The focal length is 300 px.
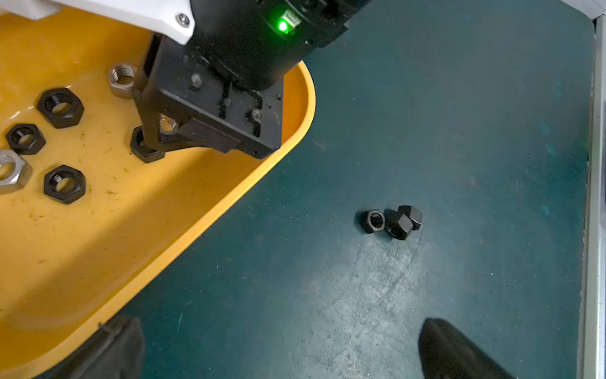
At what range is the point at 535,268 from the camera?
320 millimetres

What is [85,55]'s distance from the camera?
202 mm

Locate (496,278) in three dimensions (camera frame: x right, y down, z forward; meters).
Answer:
(0.179, 0.076, 0.299)

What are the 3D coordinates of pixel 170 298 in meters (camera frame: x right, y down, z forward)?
(-0.089, 0.068, 0.197)

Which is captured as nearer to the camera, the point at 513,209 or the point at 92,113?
the point at 92,113

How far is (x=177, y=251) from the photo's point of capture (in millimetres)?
147

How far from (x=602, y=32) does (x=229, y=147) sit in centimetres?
70.6

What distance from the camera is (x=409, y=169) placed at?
300 mm

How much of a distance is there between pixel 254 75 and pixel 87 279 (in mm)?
160

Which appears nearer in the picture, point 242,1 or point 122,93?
point 242,1

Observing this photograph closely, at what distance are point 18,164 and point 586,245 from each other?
0.53m

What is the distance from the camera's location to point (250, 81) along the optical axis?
0.448 ft

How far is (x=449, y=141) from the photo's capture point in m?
0.33

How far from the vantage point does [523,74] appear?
41.7 cm

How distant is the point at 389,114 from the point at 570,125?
0.29 meters

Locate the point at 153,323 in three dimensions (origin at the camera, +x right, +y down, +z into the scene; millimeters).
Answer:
(-97, 80, 190)

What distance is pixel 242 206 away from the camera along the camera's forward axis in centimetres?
23.1

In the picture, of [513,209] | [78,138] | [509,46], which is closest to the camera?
[78,138]

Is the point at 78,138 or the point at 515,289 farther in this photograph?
the point at 515,289

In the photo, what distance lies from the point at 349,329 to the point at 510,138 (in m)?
0.29

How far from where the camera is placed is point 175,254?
0.15 meters

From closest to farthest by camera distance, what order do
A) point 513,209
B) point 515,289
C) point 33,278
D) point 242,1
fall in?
point 242,1
point 33,278
point 515,289
point 513,209

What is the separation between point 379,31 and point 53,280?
14.57 inches
